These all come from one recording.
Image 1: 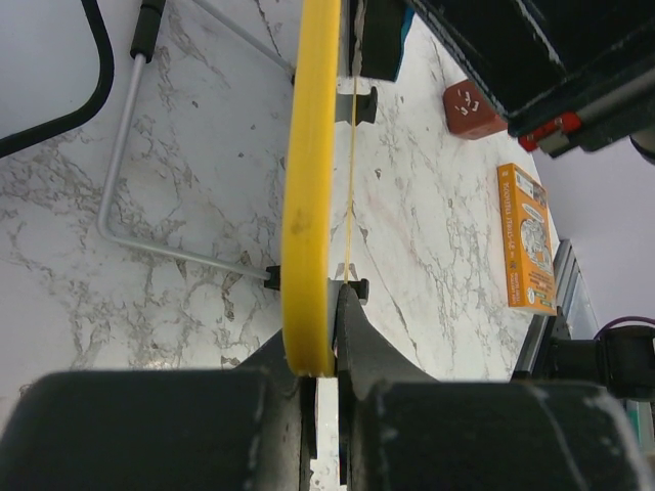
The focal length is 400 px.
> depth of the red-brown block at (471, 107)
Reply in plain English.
The red-brown block at (471, 107) has a depth from the camera of 44.3 cm.
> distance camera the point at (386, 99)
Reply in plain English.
In this image, the depth of the point at (386, 99) is roughly 37.8 cm.
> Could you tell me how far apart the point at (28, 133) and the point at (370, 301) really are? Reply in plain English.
The real-world distance between the point at (28, 133) and the point at (370, 301) is approximately 23.3 cm.
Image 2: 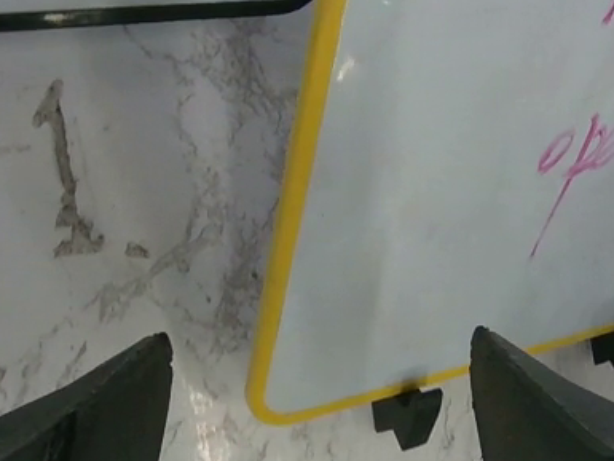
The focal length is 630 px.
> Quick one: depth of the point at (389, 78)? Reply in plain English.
The point at (389, 78) has a depth from the camera of 16.7 cm.
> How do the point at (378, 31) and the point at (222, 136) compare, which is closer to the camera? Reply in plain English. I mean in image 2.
Out of the point at (378, 31) and the point at (222, 136), closest to the camera is the point at (378, 31).
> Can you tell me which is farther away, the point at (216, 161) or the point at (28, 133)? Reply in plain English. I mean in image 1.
In terms of distance to the camera, between the point at (216, 161) and the point at (28, 133) the larger belongs to the point at (216, 161).
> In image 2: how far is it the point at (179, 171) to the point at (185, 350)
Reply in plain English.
Straight-line distance, the point at (179, 171) to the point at (185, 350): 6.9 cm.
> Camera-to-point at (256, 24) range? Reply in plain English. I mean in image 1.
The point at (256, 24) lies at roughly 27.2 cm from the camera.
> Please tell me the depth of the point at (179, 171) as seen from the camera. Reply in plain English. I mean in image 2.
Measured from the camera, the point at (179, 171) is 24.6 cm away.
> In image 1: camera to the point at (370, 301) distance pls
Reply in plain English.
As far as I can tell, the point at (370, 301) is 31.2 cm from the camera.
